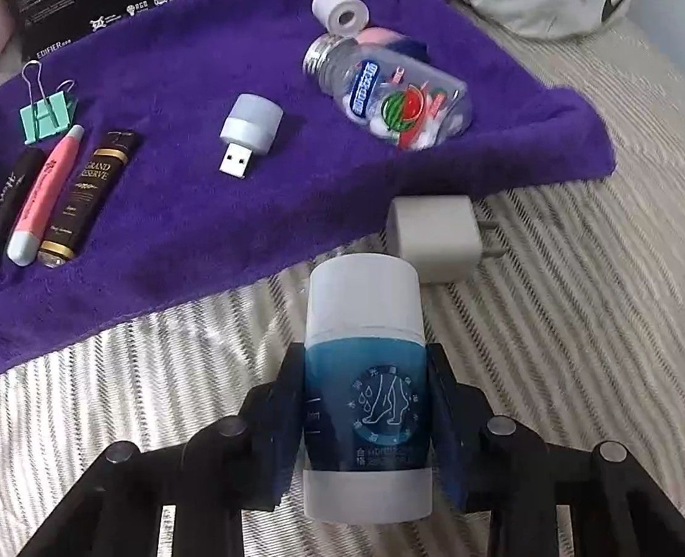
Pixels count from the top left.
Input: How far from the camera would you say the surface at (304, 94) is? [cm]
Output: approx. 18.6 cm
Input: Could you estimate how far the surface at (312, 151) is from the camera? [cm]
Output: approx. 16.6 cm
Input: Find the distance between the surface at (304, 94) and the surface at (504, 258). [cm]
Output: approx. 13.2 cm
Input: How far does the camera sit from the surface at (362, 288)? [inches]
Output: approx. 4.1 in
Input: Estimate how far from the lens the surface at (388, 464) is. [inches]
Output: approx. 3.4 in
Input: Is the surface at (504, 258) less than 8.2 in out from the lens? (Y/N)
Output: Y
